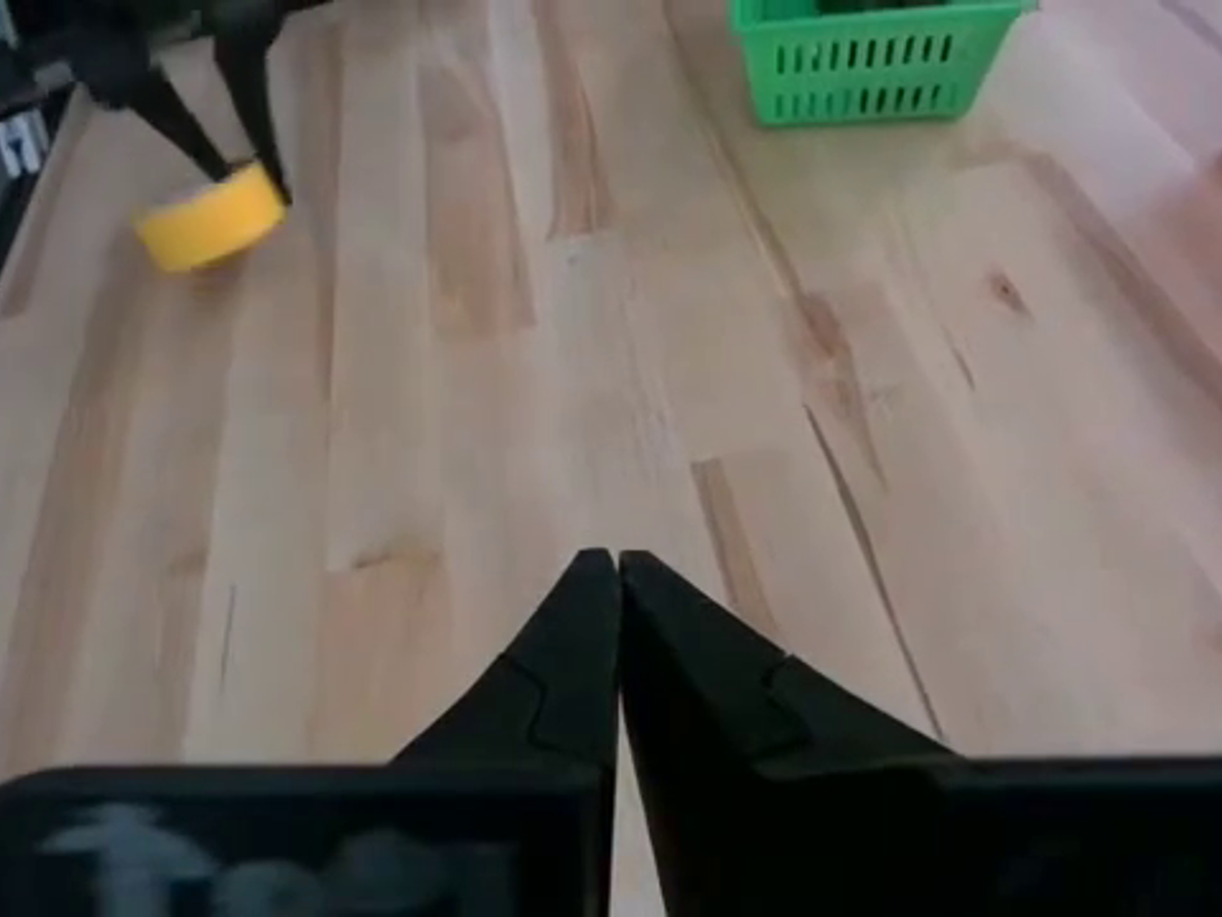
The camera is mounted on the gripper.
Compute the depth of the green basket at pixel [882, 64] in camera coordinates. 33.6 cm.
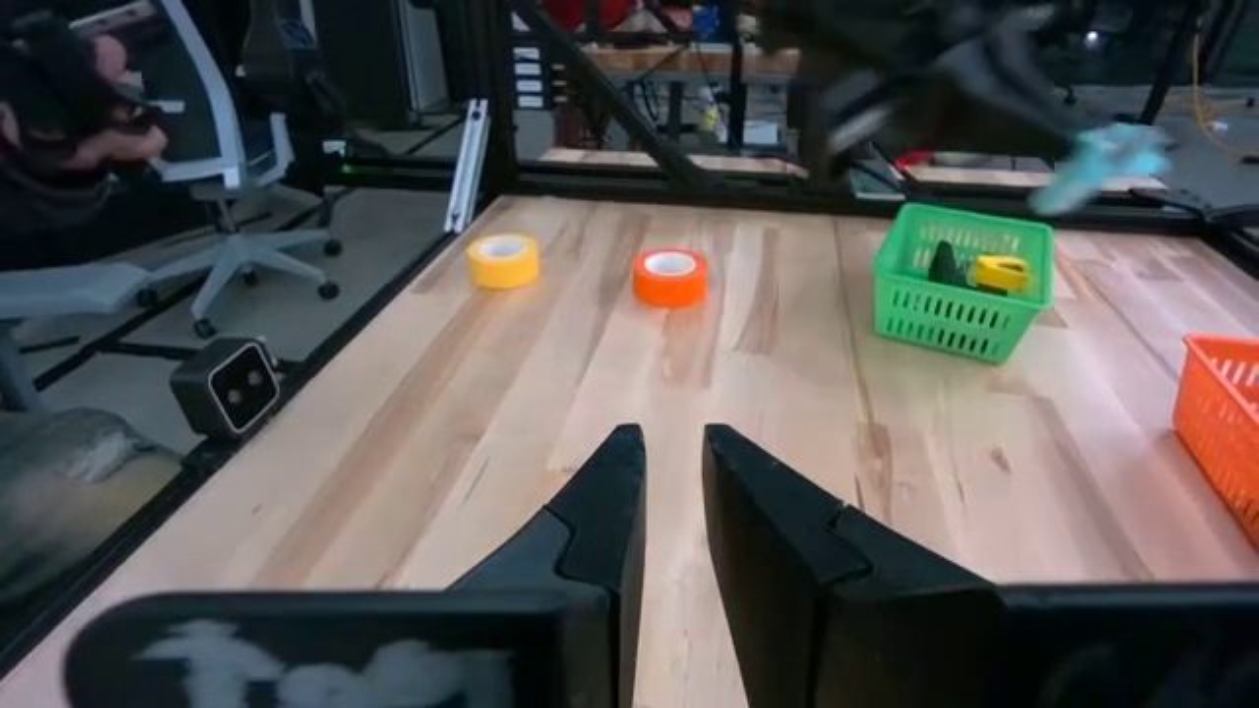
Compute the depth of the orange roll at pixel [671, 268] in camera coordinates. 54.5 cm.
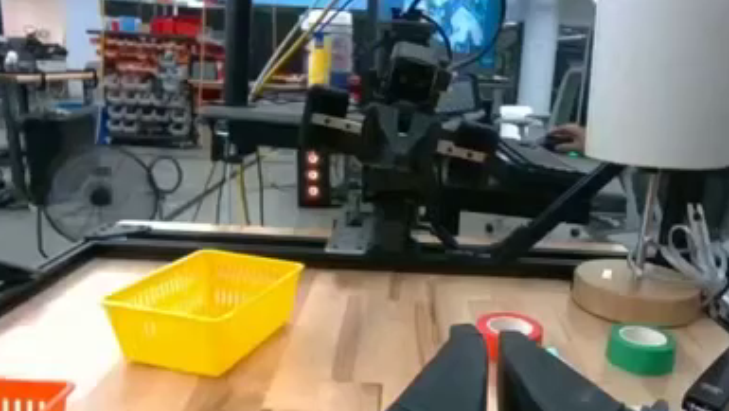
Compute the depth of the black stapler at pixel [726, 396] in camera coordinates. 42.6 cm.
